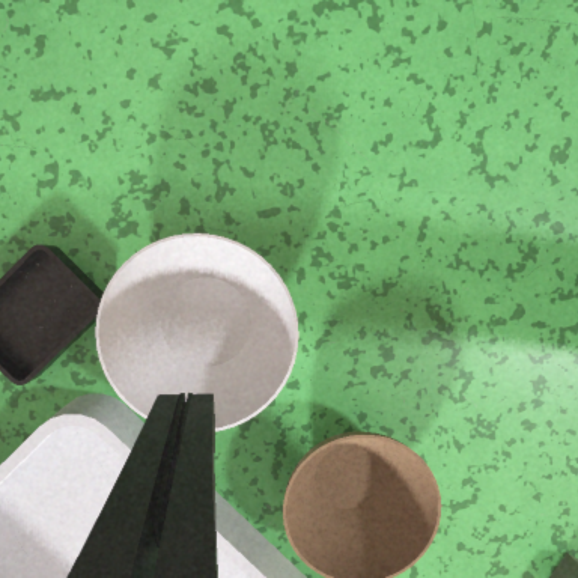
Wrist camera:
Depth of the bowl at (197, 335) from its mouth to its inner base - 3.8 cm
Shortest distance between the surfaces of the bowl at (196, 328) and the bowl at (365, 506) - 4.0 cm
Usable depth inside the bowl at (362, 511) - 3.2 cm
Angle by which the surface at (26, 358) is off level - 0°
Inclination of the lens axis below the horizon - 82°
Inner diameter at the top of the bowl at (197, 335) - 10.2 cm
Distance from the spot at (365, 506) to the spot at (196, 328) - 16.0 cm
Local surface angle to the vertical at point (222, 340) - 90°
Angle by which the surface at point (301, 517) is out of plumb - 36°
